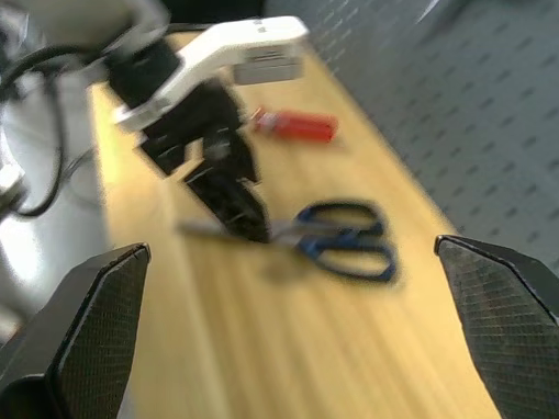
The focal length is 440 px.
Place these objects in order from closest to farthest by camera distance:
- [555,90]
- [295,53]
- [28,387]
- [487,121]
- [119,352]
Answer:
[28,387] < [119,352] < [295,53] < [555,90] < [487,121]

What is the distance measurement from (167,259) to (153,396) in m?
0.099

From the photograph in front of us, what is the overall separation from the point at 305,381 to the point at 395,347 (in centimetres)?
6.9

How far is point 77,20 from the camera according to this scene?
0.202m

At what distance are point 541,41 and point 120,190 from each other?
317 mm

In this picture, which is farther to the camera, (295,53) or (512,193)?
(512,193)

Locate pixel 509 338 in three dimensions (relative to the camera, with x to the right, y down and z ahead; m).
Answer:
(0.041, 0.023, 0.080)

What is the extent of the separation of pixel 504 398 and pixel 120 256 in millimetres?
79

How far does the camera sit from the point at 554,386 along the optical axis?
0.068 meters

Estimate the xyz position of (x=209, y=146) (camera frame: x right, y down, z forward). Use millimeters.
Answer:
(-43, -39, 264)

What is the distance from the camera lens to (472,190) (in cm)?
35.3

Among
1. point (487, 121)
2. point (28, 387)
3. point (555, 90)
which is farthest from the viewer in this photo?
point (487, 121)

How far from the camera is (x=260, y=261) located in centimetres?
32.5

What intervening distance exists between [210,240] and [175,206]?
0.044 meters

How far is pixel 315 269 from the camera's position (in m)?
0.329

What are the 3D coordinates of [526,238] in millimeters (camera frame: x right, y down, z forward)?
(173, 21, 315)

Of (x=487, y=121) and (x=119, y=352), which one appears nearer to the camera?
(x=119, y=352)

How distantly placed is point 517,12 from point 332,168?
0.185 m

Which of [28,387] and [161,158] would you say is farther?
[161,158]

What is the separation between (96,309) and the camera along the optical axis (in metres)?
0.071

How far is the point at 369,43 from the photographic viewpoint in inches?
17.83

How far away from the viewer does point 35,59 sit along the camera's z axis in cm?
20.3

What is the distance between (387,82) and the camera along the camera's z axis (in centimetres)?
43.6
